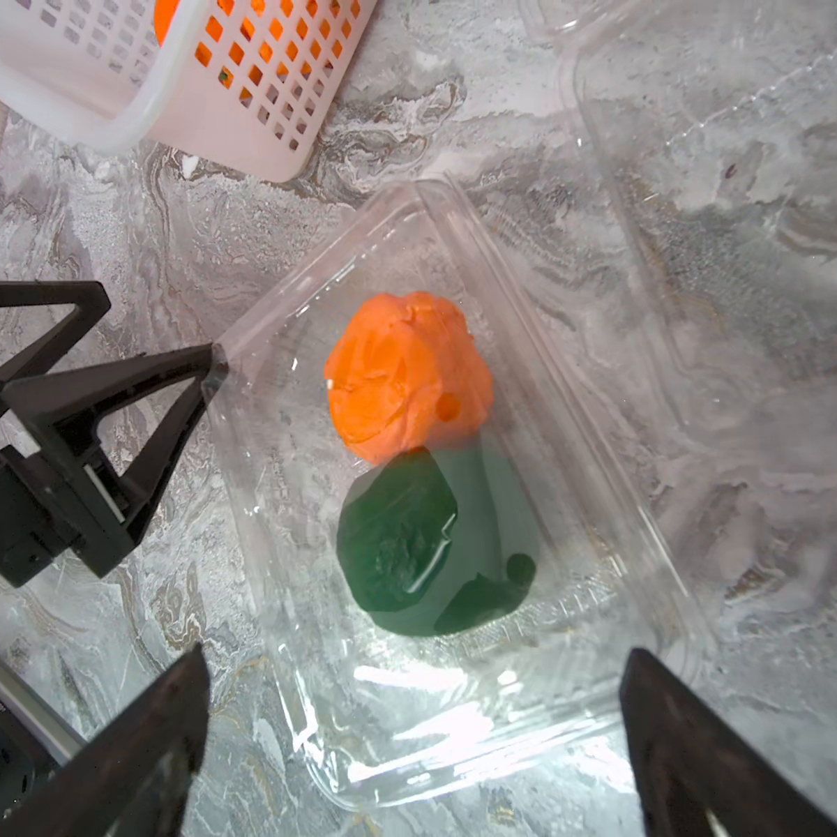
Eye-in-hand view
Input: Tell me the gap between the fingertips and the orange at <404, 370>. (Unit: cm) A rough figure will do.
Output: 9
